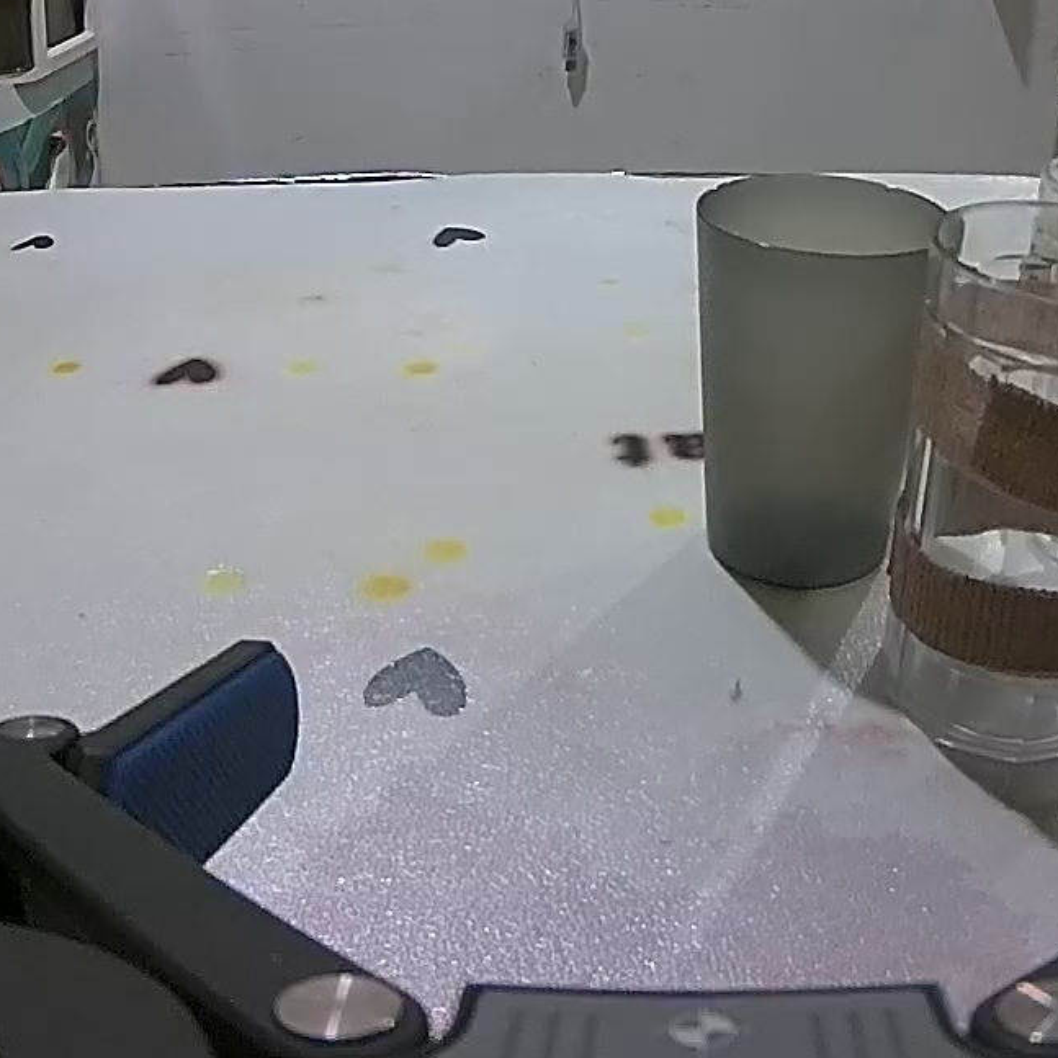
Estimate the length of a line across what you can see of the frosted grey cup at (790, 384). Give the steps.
Physical size ≈ 12.6 cm
Opposite edges: (754, 583), (829, 176)
Size in pixels = √((829 − 754)² + (583 − 176)²) = 414 px
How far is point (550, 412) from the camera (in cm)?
46.3
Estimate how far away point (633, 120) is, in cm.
132.2
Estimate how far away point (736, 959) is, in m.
0.241
